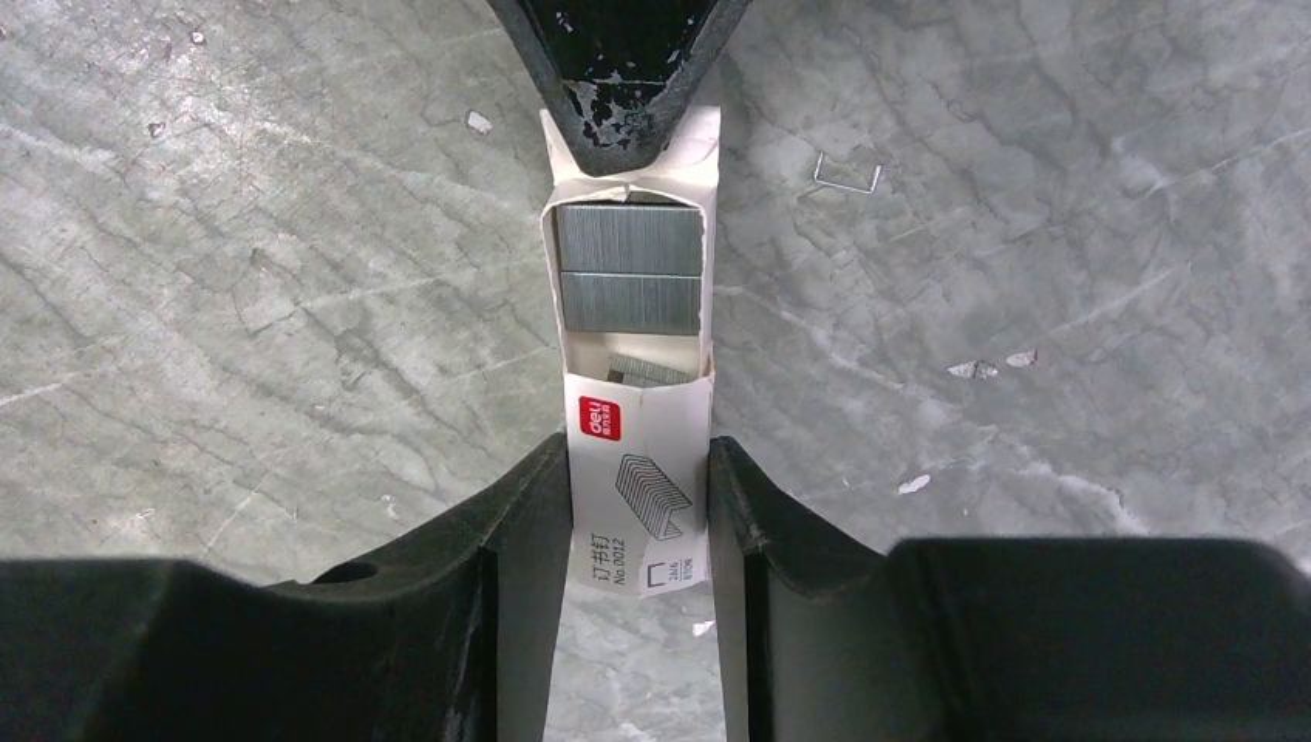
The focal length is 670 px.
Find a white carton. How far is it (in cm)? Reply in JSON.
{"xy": [639, 428], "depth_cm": 12.7}
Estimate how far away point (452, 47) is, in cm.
11.9
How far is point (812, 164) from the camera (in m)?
0.13
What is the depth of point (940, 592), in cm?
3.2
